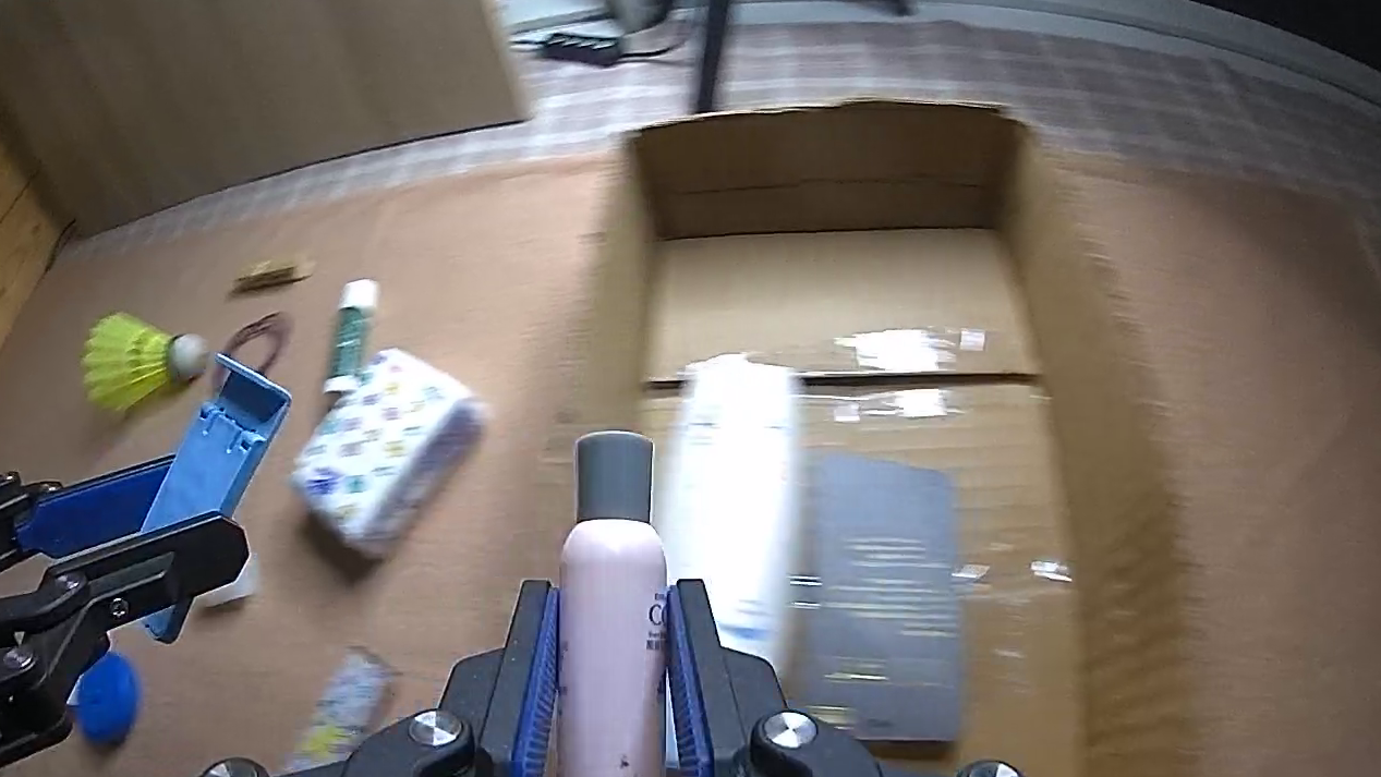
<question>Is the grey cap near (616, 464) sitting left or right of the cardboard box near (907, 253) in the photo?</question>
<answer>left</answer>
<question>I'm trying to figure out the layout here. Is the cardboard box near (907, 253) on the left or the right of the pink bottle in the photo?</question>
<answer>right</answer>
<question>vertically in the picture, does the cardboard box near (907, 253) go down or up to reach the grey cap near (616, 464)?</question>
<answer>down</answer>
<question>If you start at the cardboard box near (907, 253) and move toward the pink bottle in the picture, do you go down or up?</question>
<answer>down</answer>
